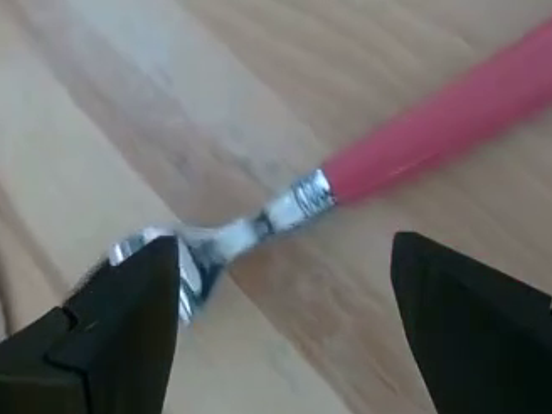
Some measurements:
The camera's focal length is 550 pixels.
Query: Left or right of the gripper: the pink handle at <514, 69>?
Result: right
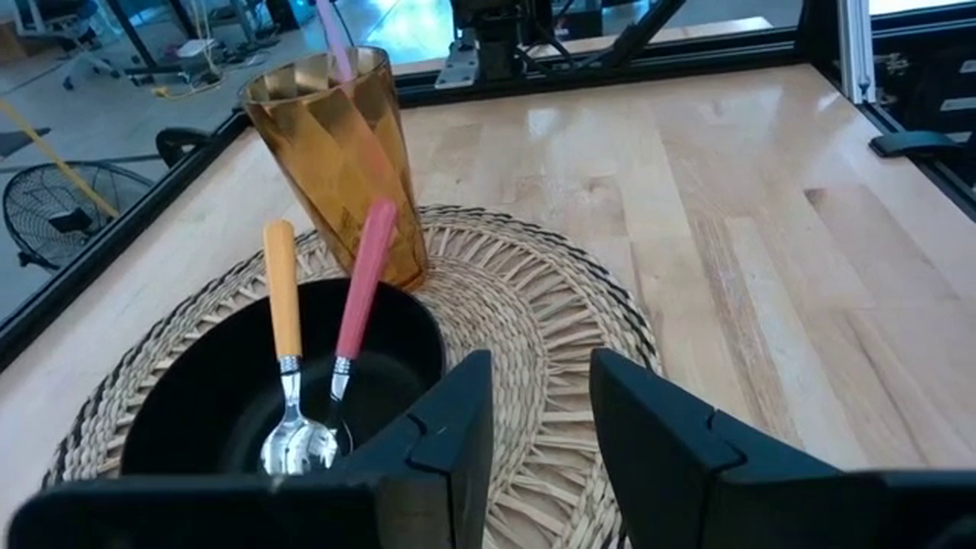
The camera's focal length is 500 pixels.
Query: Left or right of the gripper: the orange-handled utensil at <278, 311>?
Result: left
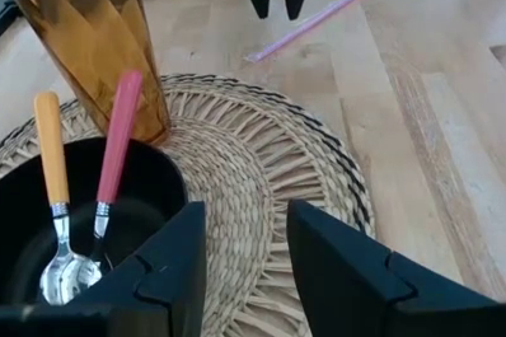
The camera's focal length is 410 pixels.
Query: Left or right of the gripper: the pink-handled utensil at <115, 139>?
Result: left
